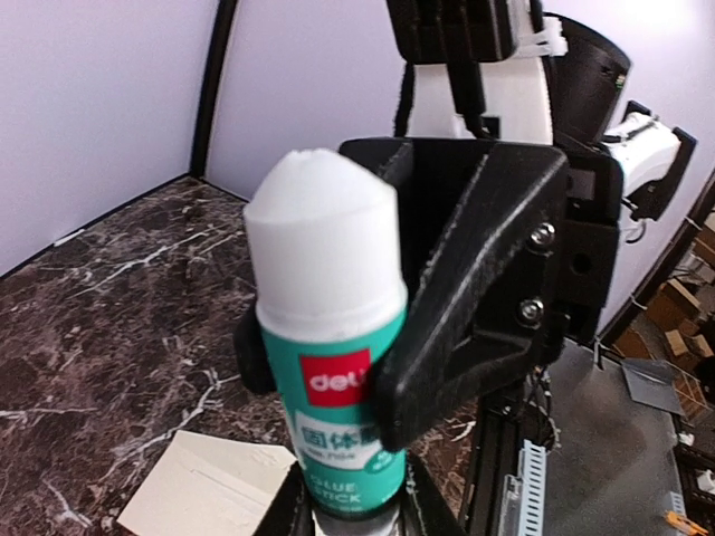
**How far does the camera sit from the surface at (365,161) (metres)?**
0.12 metres

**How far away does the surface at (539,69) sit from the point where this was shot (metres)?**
0.11 metres

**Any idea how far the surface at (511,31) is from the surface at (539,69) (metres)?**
0.03 metres

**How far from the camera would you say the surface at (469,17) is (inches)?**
3 inches

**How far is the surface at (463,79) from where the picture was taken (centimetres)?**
11 centimetres

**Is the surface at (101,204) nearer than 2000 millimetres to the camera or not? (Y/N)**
Y

